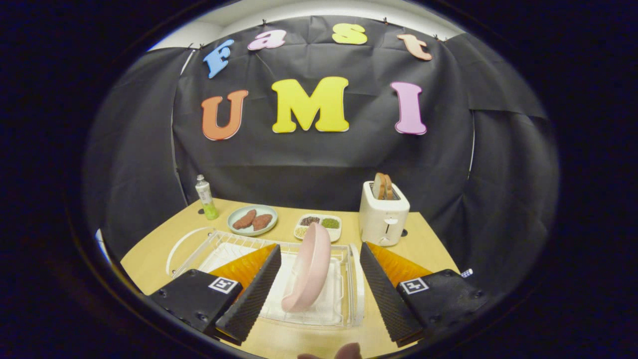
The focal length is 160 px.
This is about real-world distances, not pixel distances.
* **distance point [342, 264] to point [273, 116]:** 701 millimetres.
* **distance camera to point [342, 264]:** 373 millimetres.
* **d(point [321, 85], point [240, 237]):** 725 millimetres.
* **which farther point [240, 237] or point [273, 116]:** Point [273, 116].
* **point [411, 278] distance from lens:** 72 millimetres.
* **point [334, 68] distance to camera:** 538 millimetres.
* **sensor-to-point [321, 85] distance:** 575 millimetres.
